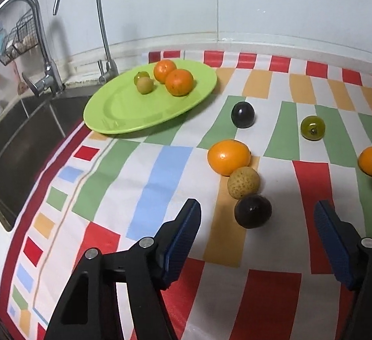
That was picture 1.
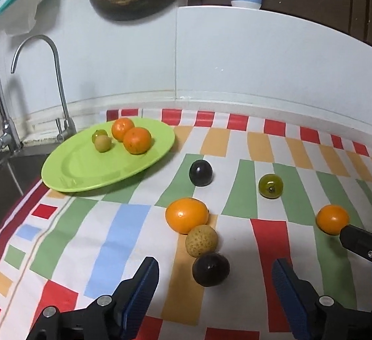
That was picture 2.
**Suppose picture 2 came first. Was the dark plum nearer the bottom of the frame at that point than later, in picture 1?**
yes

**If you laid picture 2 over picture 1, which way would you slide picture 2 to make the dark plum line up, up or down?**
up

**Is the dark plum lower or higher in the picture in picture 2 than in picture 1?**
lower

